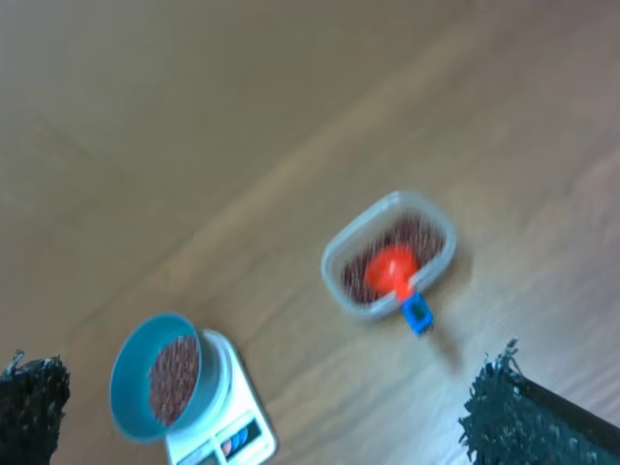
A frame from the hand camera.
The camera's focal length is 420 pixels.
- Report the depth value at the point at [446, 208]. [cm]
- Close to 58.6 centimetres.
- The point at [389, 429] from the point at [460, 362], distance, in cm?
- 11.2 centimetres or so.
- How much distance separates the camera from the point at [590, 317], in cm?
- That's 45.8 centimetres.
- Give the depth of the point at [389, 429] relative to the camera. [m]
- 0.491 metres or so.
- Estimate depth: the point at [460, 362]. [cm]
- Close to 49.2 centimetres.
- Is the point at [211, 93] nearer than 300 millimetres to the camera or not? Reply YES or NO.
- NO
